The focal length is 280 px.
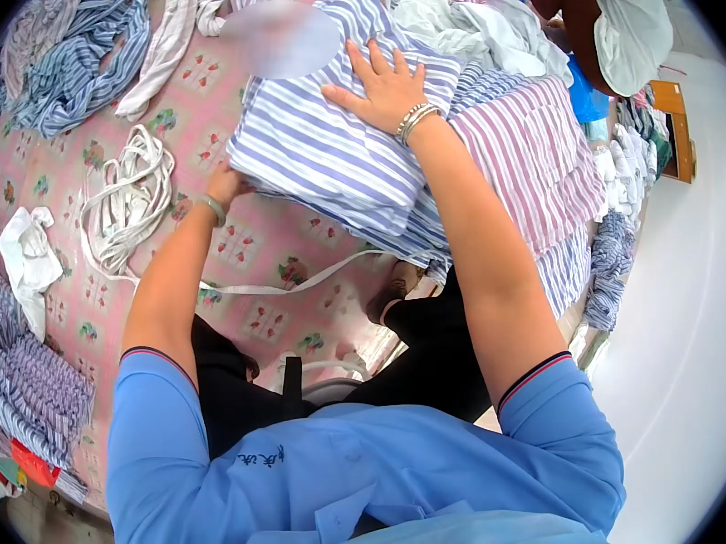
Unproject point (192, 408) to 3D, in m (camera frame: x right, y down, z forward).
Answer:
(-0.153, 0.123, 0.194)

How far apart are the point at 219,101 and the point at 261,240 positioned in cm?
33.2

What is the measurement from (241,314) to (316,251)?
0.24 meters

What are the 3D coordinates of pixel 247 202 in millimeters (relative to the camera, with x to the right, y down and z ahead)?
(-246, -150, 545)

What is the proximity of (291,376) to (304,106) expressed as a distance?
0.44m

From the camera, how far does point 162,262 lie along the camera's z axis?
252mm

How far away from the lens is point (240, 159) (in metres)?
0.29

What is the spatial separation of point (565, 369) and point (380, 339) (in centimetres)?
68.0

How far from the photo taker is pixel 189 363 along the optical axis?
247mm

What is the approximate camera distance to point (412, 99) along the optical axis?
0.28 meters

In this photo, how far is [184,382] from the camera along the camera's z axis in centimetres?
20.3

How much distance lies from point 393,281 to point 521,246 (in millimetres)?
465

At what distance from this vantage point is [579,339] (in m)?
1.37

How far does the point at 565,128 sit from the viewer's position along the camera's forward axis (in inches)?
13.34

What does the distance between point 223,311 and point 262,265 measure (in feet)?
0.49

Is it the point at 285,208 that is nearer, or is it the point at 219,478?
the point at 219,478

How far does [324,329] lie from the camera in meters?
0.72

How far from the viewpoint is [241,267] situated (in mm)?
591

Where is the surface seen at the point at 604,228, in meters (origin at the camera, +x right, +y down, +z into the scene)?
(1.345, -0.242, 1.090)
